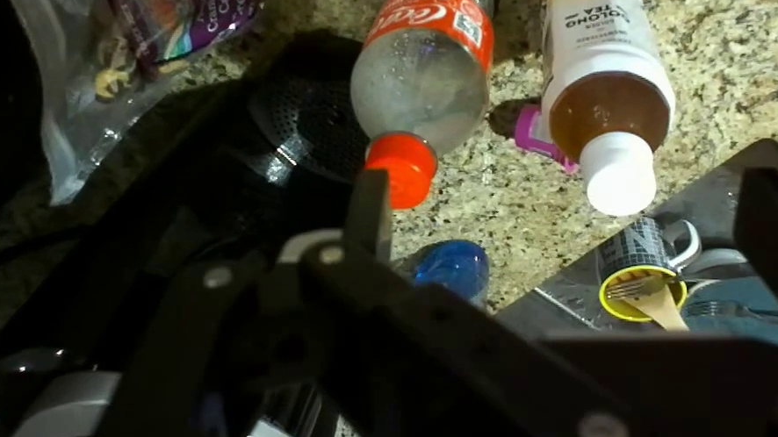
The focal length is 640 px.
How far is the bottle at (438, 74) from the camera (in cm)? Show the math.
Actual size ~ 6.6 cm
Opposite edges: (353, 68), (486, 78)
Size in the image = sqrt((486 - 353)**2 + (78 - 68)**2) = 133 px
Depth = focal length * actual size / size in the image = 640 * 6.6 / 133 = 31.8 cm
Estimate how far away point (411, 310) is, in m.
0.093
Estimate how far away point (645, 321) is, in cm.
75.2
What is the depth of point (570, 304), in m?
0.855
